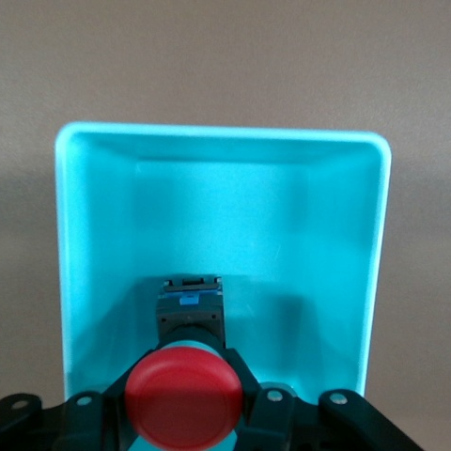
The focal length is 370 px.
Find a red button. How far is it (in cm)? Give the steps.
Location: (184, 398)
Opposite edges: (124, 397), (242, 397)
Apparent size = 242 − 124 = 118 px
Real size ≈ 3.8 cm
Distance = focal length × real size ÷ apparent size = 370 × 3.8 ÷ 118 = 11.9 cm
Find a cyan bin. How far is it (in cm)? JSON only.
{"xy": [100, 262], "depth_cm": 15.1}
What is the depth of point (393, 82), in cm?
17.8
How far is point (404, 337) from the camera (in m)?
0.199
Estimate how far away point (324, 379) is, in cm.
16.4
